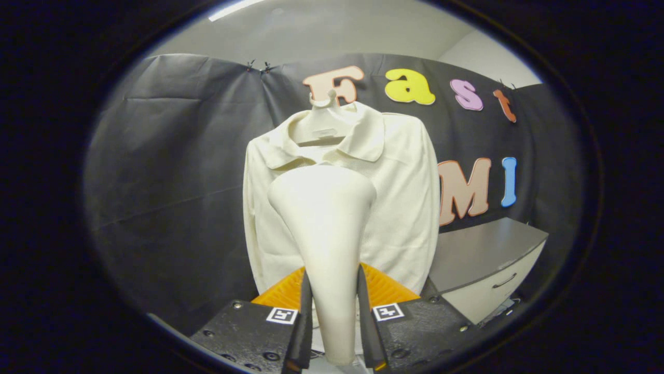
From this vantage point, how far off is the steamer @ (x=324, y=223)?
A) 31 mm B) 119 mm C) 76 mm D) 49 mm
B

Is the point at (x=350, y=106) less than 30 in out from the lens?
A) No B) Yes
B

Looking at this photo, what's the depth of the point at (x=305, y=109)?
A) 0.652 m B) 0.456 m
A

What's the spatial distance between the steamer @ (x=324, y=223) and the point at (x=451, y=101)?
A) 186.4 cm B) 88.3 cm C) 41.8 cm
B

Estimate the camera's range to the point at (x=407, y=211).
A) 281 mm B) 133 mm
A

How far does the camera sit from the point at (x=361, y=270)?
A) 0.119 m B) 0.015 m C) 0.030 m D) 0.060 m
A

